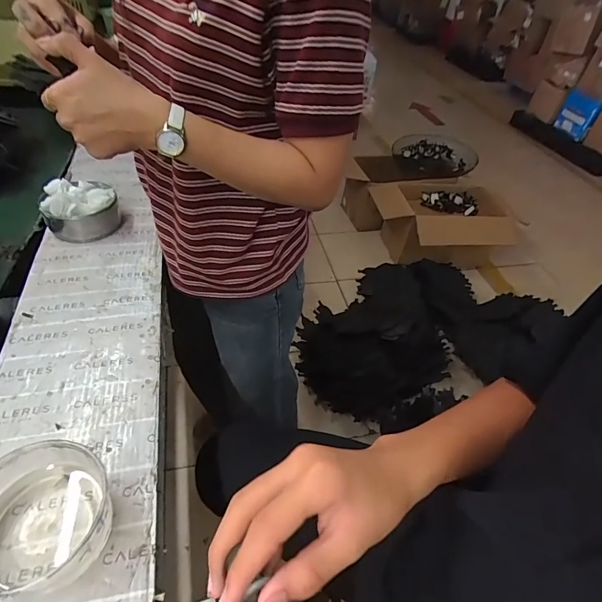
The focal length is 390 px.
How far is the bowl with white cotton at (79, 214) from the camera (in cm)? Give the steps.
Opposite edges: (38, 209), (120, 209)
Real span ≈ 14.2 cm
Span in pixels = 120 - 38 = 82 px
Distance = focal length * real span / span in pixels = 390 * 14.2 / 82 = 67.5 cm
